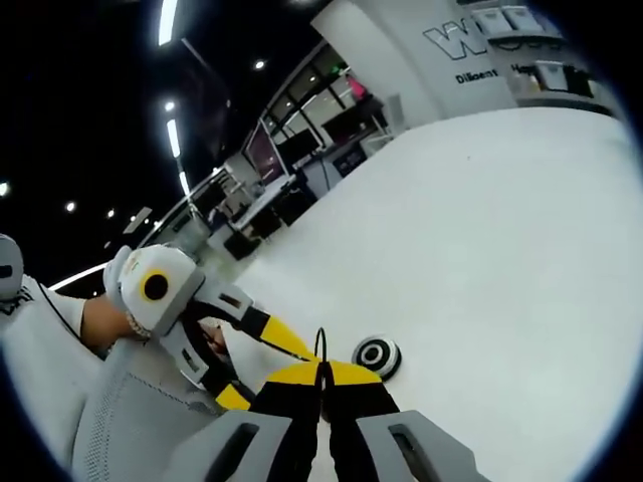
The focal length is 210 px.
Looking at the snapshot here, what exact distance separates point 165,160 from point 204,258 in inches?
97.21

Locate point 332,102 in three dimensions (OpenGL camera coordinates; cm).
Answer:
(13.4, 265.0, -298.5)

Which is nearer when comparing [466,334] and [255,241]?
[466,334]

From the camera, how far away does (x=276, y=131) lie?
4.111 meters

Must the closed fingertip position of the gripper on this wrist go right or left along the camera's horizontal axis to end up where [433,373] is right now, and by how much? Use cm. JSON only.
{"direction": "right", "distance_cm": 8.3}

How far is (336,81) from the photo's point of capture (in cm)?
261.8

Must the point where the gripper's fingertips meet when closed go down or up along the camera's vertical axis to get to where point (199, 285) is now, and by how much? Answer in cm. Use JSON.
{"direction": "up", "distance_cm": 3.4}

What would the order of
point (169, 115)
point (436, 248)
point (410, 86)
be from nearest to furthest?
1. point (436, 248)
2. point (410, 86)
3. point (169, 115)

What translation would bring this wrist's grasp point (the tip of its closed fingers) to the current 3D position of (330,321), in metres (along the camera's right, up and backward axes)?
(0.003, -0.018, -0.126)

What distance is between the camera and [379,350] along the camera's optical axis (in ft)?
0.524

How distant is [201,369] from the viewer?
132mm

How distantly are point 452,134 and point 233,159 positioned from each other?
5.544 m

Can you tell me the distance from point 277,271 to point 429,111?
2052mm

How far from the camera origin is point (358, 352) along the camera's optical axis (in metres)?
0.172

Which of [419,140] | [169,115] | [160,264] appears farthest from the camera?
[169,115]

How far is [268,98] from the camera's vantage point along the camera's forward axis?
331.4cm

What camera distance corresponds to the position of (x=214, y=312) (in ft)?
0.550

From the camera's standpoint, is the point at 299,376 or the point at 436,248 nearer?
the point at 299,376

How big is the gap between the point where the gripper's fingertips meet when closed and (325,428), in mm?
93

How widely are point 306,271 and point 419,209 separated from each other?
0.223m

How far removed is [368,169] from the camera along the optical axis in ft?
2.230

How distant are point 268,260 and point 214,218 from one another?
138.92 inches

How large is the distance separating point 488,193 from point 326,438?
37.2 centimetres

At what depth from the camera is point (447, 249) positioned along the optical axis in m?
0.225

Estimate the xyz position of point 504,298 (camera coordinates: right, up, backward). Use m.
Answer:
(0.161, -0.038, -0.136)

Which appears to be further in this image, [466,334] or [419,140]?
[419,140]

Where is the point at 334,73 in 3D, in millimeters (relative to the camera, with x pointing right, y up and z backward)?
(159, 2964, -2510)
